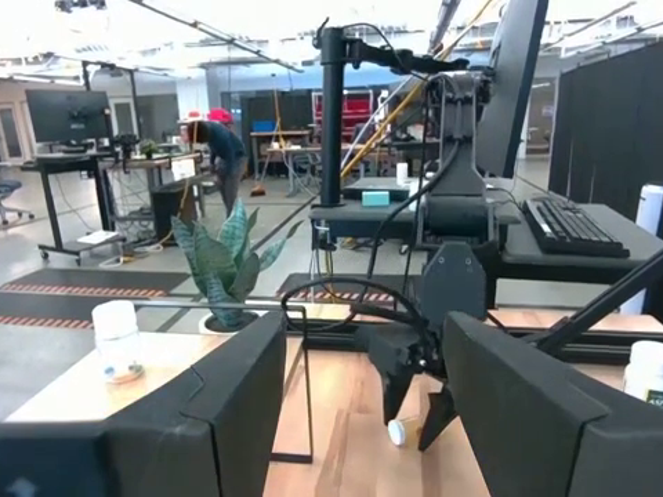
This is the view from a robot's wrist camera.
Operator: Range to the point at 398,441?
A. 0.49m B. 0.24m C. 2.12m D. 1.02m
Robot: A
Operator: Range to the point at 84,211?
A. 8.05m B. 4.54m
Robot: B
Operator: Range to the point at 448,454?
A. 0.91m B. 0.47m
Robot: B
Operator: Range to the point at 537,160?
A. 8.40m B. 4.53m
Robot: B
Operator: Range to the point at 265,156?
A. 5.20m B. 8.88m
Robot: A
